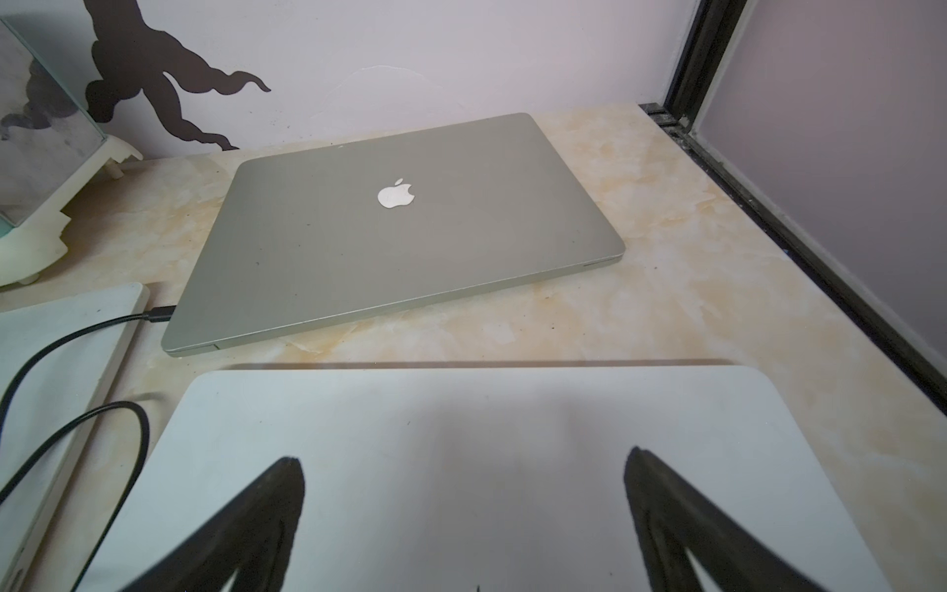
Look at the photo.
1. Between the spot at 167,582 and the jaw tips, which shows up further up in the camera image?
The jaw tips are further up in the camera image.
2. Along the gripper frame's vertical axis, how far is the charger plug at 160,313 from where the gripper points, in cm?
The up/down move of the end effector in its own frame that lines it up with the charger plug at 160,313 is 2.8 centimeters down.
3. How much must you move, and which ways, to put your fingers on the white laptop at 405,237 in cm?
Should be 4.6 centimeters left, 0.7 centimeters up and 17.7 centimeters forward.
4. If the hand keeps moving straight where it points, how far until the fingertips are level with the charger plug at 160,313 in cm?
Approx. 13.1 centimeters.
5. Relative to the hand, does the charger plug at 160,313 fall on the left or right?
The charger plug at 160,313? left.
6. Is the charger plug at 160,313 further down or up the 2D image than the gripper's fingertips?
In the 2D image, the charger plug at 160,313 appears further up.
